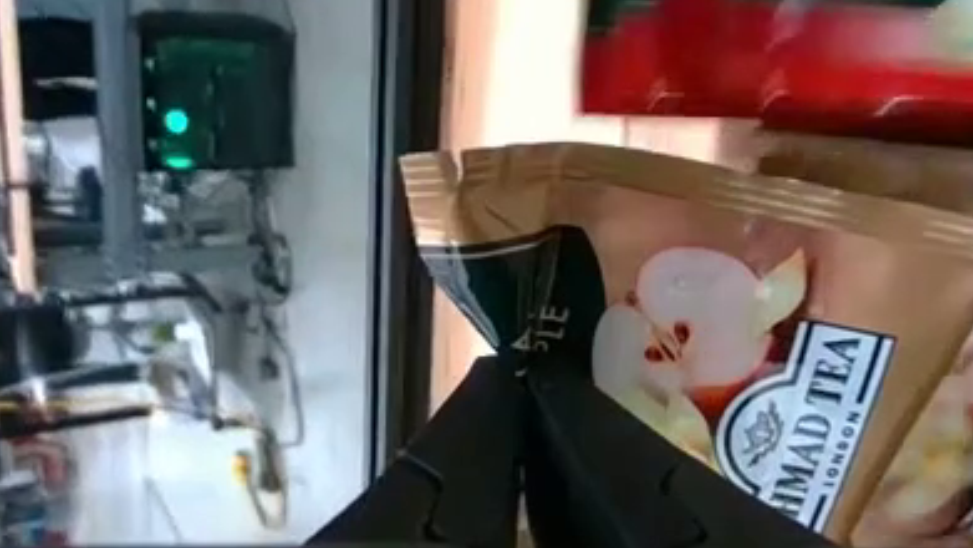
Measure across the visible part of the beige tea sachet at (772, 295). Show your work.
Physical size ≈ 5.8 cm
Opposite edges: (515, 147), (933, 389)
Apparent size = √((933 − 515)² + (389 − 147)²) = 483 px
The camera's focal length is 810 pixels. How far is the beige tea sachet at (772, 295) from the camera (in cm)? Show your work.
Distance from the camera = focal length × physical size / apparent size = 810 × 5.8 / 483 = 9.7 cm
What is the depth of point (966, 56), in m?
0.09
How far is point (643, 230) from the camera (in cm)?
10.0
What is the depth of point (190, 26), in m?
2.08
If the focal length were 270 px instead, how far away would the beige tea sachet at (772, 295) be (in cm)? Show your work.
Distance from the camera = focal length × physical size / apparent size = 270 × 5.8 / 483 = 3.2 cm
